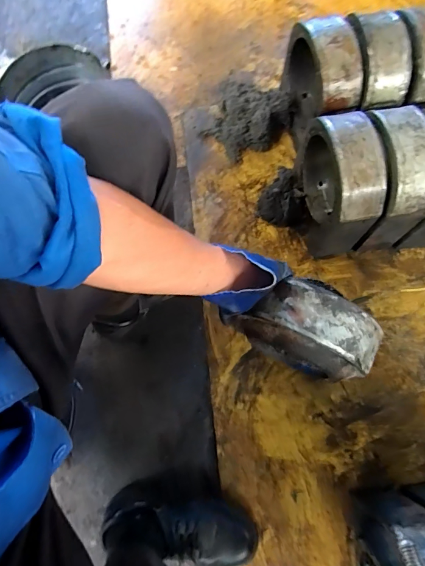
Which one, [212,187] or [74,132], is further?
[212,187]

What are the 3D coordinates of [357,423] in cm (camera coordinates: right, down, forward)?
(29.0, 28.2, 70.3)

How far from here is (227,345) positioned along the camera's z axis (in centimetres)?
75.0

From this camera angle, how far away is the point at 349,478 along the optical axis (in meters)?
0.675

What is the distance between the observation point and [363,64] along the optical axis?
68.2 cm

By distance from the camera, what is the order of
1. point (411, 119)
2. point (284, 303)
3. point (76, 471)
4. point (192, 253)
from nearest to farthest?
point (192, 253) < point (284, 303) < point (411, 119) < point (76, 471)

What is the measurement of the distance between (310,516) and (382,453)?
18.3cm

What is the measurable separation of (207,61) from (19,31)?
603 mm

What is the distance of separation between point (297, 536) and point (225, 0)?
54.95 inches

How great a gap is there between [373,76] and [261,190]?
0.317 meters

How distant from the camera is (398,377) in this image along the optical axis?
0.725 metres

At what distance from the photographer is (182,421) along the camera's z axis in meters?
0.718

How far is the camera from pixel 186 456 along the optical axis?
70.1cm

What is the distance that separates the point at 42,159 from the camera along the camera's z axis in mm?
256

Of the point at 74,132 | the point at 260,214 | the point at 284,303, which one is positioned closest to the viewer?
the point at 74,132

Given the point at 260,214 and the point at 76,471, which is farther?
the point at 260,214

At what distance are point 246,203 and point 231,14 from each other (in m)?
0.659

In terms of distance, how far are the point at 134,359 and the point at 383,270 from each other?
23.19 inches

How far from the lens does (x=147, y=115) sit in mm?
328

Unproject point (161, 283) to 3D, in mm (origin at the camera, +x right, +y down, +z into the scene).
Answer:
(-55, 1, 379)

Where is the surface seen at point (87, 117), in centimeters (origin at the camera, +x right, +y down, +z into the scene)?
(-11.3, -14.9, 31.8)

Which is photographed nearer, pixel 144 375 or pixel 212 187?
pixel 144 375

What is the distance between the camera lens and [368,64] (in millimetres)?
680
